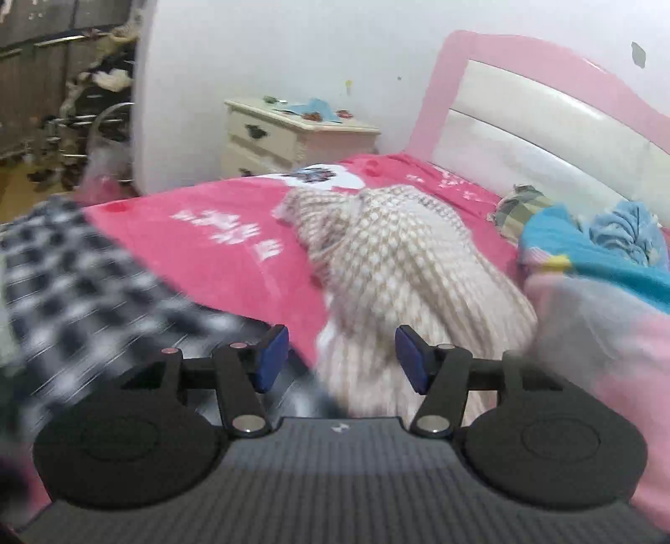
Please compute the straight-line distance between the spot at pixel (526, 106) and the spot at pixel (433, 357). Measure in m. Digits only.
0.972
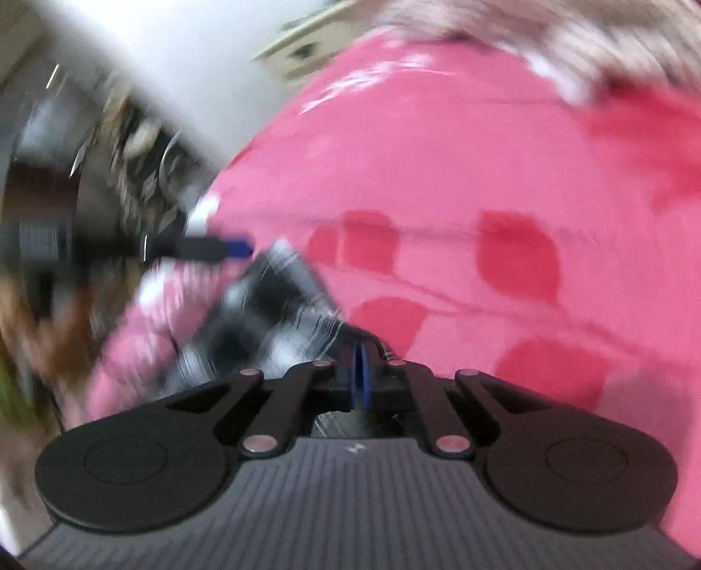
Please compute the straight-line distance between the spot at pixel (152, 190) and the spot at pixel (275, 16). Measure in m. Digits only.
1.095
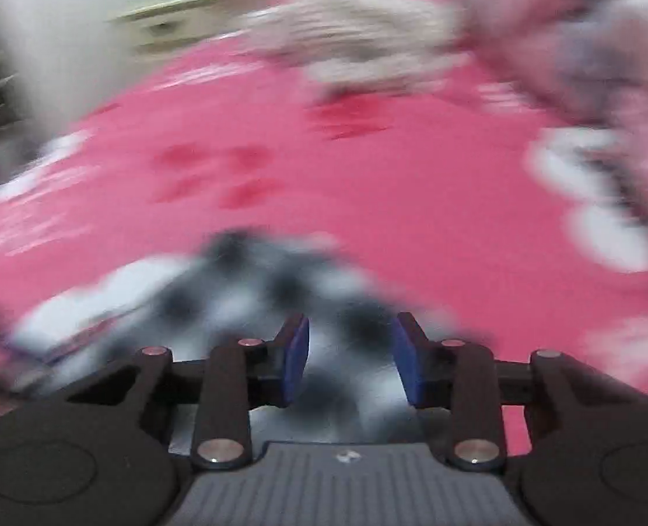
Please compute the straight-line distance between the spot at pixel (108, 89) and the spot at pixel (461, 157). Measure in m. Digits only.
1.660
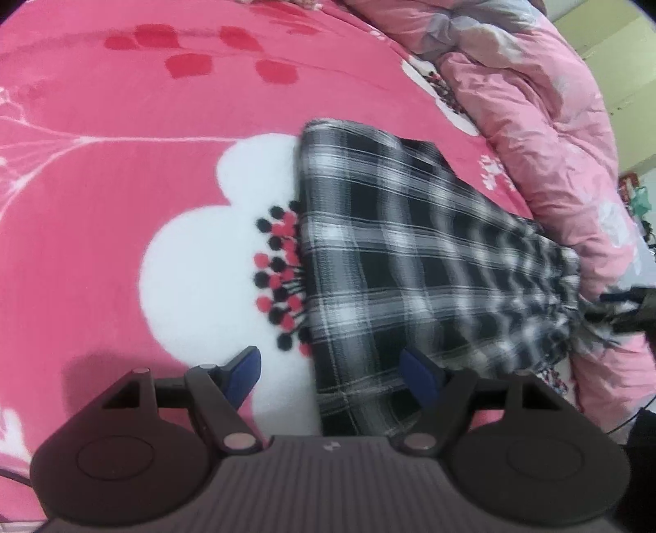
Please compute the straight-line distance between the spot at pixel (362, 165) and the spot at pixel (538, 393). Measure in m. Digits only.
0.210
